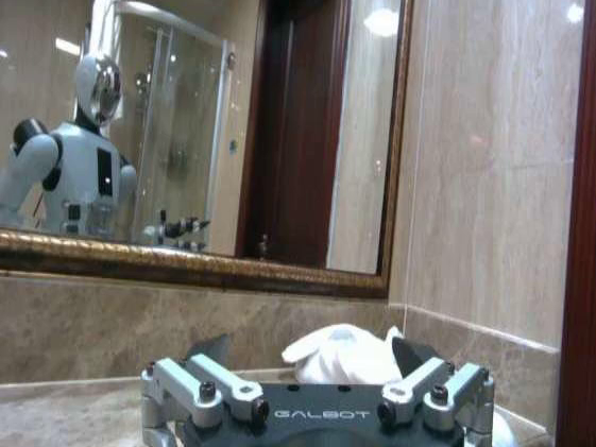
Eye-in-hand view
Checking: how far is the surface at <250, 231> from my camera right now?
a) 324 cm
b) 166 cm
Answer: b
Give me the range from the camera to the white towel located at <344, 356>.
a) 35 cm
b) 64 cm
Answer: b
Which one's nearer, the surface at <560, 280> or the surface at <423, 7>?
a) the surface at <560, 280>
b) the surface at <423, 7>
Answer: a
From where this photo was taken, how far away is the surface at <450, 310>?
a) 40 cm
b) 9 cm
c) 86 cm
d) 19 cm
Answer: c
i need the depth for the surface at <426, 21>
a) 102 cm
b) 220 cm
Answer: a
